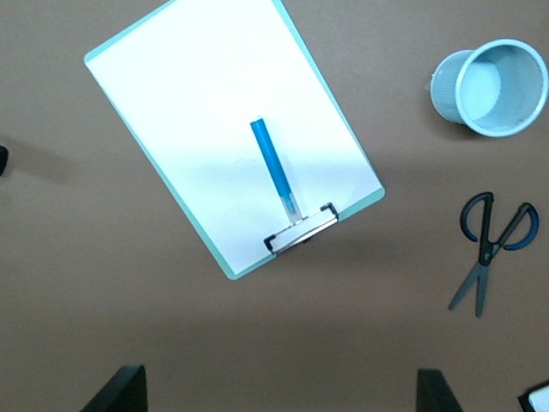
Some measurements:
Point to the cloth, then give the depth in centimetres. This photo doesn't show any cloth.
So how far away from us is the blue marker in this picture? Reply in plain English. Close to 53.6 centimeters.
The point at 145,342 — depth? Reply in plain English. It's roughly 61.2 centimeters from the lens.
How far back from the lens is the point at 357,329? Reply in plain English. About 58.9 centimeters from the camera.
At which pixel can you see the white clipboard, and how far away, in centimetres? 207,81, 52.9 centimeters
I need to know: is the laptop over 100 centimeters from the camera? I don't see any laptop in this image.
